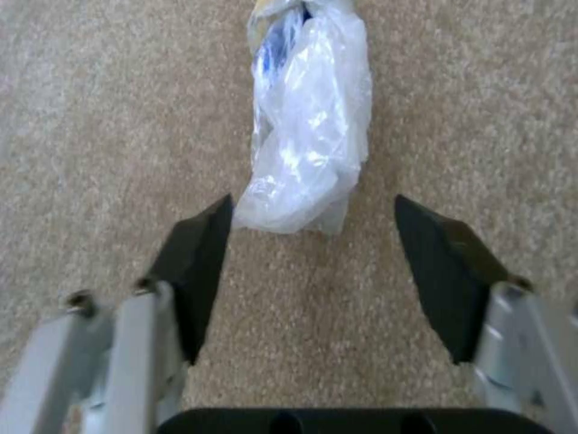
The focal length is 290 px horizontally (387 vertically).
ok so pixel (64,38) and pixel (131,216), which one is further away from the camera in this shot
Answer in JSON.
{"value": "pixel (64,38)"}
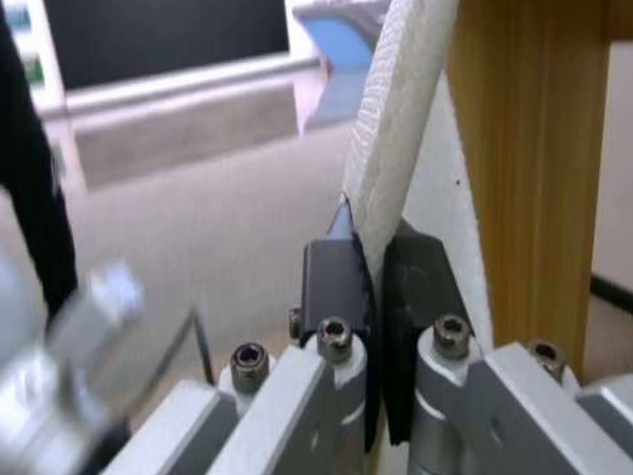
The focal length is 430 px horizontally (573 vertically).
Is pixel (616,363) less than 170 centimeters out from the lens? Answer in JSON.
{"value": true}
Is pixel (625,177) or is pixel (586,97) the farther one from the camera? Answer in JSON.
{"value": "pixel (625,177)"}
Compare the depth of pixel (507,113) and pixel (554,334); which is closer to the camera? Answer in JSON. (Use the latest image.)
{"value": "pixel (507,113)"}
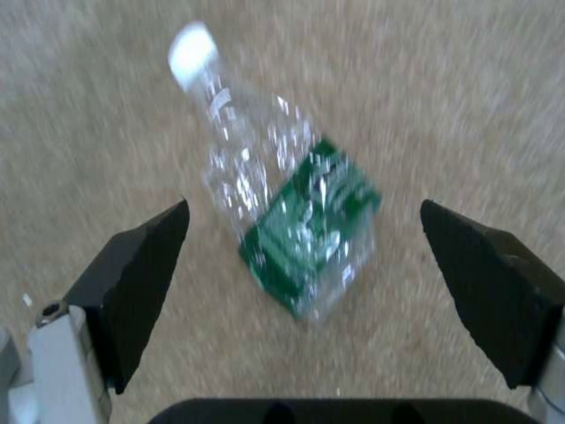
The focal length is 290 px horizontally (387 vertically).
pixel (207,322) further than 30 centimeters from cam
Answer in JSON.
{"value": false}
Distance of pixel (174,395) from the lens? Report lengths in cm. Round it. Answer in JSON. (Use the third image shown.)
{"value_cm": 19}
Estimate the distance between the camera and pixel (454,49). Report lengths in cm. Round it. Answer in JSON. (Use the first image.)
{"value_cm": 17}
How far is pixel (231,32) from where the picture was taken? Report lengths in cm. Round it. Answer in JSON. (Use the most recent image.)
{"value_cm": 25}
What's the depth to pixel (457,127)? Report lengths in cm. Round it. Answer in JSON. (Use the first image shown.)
{"value_cm": 16}
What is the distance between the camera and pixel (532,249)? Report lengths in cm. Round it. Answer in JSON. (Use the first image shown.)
{"value_cm": 13}
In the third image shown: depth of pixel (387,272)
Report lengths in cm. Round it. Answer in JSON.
{"value_cm": 20}
